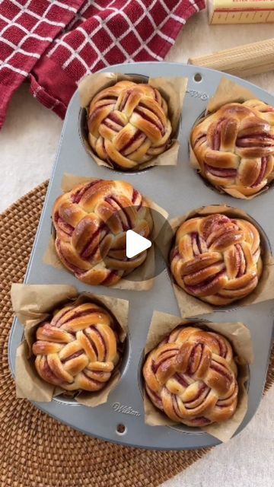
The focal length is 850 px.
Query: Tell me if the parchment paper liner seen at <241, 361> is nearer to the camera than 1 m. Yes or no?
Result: yes
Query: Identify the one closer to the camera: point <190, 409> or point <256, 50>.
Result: point <190, 409>
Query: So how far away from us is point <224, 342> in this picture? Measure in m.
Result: 0.718
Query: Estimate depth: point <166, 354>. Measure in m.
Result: 0.708
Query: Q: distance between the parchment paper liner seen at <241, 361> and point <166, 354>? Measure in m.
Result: 0.068
